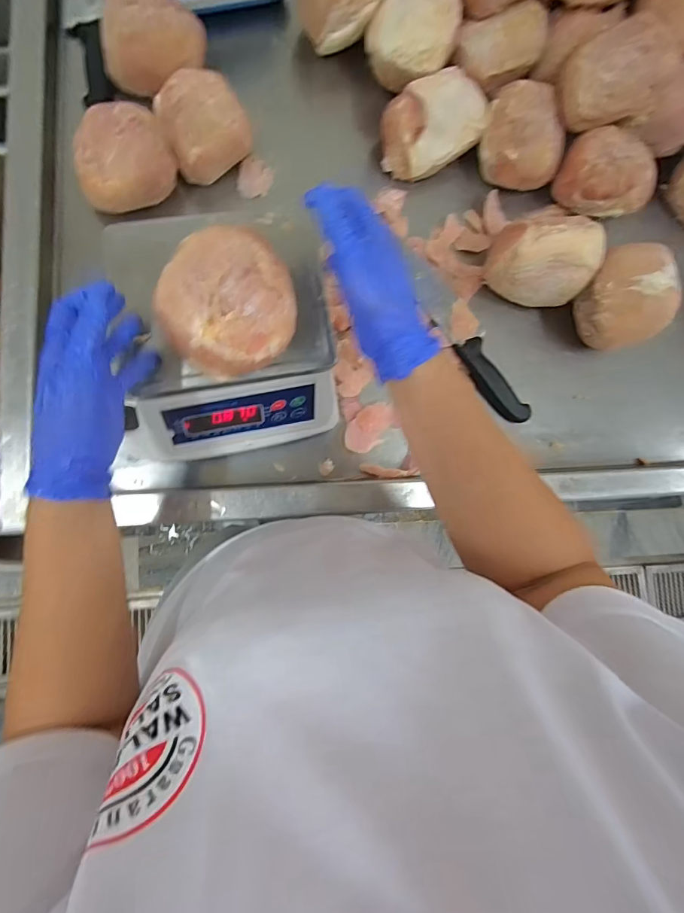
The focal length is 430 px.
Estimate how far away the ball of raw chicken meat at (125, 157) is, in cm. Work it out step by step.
Edge pixels: (120, 100), (120, 215)
Real size: about 14.2 cm
Size in the image = 215 - 100 = 115 px
Depth = focal length * real size / size in the image = 430 * 14.2 / 115 = 53.1 cm
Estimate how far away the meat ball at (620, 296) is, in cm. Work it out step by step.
Edge pixels: (572, 303), (681, 303)
Real size: about 14.4 cm
Size in the image = 681 - 572 = 109 px
Depth = focal length * real size / size in the image = 430 * 14.4 / 109 = 56.8 cm
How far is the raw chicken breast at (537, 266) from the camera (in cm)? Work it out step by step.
Edge pixels: (485, 258), (604, 258)
Real size: about 15.8 cm
Size in the image = 604 - 485 = 119 px
Depth = focal length * real size / size in the image = 430 * 15.8 / 119 = 57.1 cm
